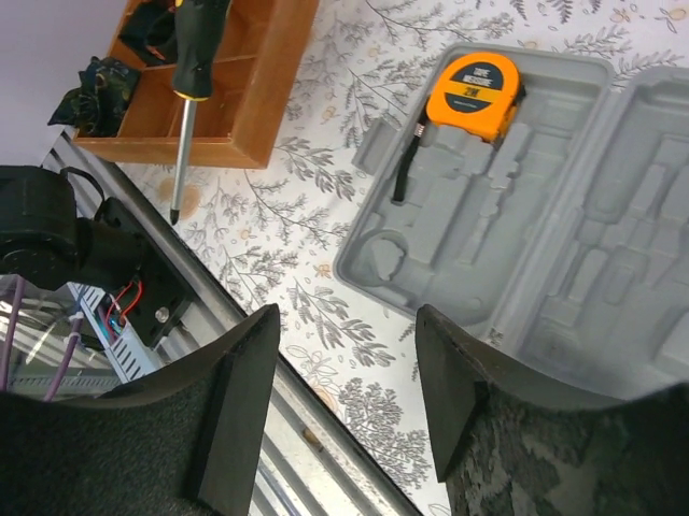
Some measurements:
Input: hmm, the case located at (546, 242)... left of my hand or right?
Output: The case located at (546, 242)? right.
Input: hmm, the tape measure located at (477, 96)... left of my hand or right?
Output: The tape measure located at (477, 96)? right.
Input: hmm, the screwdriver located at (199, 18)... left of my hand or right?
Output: The screwdriver located at (199, 18)? left.
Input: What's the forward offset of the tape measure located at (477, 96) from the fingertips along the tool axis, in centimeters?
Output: Something like 19.2 centimeters.
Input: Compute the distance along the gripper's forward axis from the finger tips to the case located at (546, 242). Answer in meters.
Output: Roughly 0.088 meters ahead of the tips.
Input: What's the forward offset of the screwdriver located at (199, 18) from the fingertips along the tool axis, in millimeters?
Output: The screwdriver located at (199, 18) is 92 millimeters ahead.
